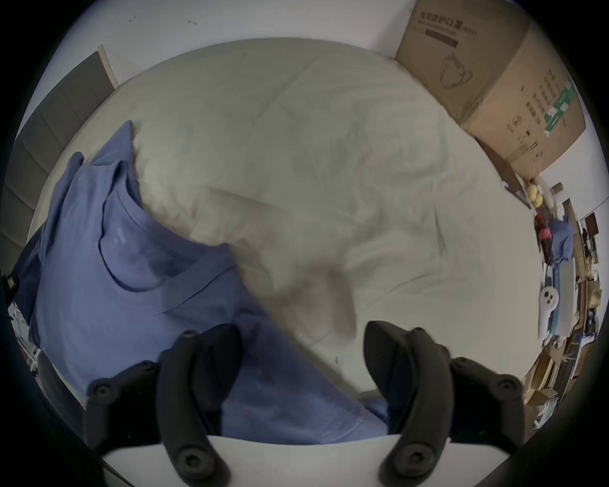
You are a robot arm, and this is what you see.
Guess how far the spot at pixel [326, 234] is from the lens. About 14.0cm from the camera.
Guess how far the spot at pixel [228, 99] is from the lens. About 19.1cm from the camera.
Guess how far the spot at pixel [413, 160] is from the lens. About 18.2cm from the camera.
Guess how far the spot at pixel [440, 191] is from the lens. About 17.3cm from the camera.
